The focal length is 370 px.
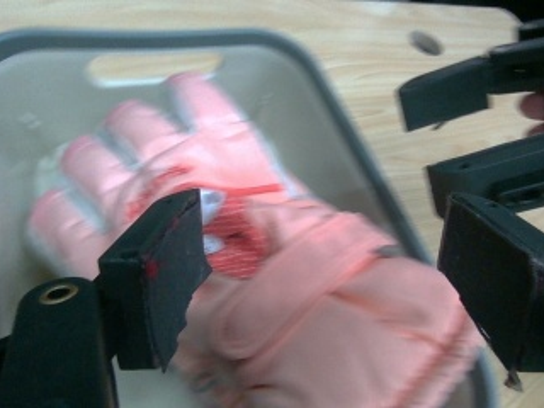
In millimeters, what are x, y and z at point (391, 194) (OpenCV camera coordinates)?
(69, -5, 209)

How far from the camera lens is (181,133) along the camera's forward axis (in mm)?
167

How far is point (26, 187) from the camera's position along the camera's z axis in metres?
0.222

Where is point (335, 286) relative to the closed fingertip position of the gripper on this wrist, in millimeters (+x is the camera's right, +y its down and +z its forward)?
(7, 21, 12)

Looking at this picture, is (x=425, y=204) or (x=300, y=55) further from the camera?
(x=425, y=204)

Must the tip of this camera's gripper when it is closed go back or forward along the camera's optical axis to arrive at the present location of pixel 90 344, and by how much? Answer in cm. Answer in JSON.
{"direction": "back", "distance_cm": 5.7}

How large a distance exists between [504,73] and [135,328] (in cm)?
17.5

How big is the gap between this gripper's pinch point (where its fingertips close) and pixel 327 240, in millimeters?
10

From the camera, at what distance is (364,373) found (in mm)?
111

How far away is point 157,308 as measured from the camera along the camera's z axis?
0.073m

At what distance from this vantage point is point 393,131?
0.370 m

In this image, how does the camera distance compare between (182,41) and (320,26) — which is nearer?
(182,41)

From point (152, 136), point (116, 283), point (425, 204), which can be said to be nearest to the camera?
point (116, 283)

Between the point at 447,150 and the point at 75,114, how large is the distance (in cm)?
33.9

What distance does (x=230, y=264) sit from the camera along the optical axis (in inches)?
4.87

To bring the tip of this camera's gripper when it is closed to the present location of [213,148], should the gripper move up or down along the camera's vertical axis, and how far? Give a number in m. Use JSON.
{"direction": "up", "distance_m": 0.031}

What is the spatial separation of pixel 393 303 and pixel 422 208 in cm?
23.1

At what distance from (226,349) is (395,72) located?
40.8 cm

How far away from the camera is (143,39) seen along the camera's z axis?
0.222 metres

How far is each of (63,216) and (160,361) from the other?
0.107m

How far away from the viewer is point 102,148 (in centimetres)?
17.3

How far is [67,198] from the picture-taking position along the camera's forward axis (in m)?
0.164

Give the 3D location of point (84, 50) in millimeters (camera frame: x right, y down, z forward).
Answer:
(-107, -88, 216)

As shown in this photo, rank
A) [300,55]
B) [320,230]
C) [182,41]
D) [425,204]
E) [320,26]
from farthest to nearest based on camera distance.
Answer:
[320,26], [425,204], [300,55], [182,41], [320,230]

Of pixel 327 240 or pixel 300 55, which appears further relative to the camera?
pixel 300 55

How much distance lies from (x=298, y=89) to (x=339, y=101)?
0.043m

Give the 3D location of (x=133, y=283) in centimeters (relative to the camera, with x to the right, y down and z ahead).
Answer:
(-2.5, 1.4, 6.8)
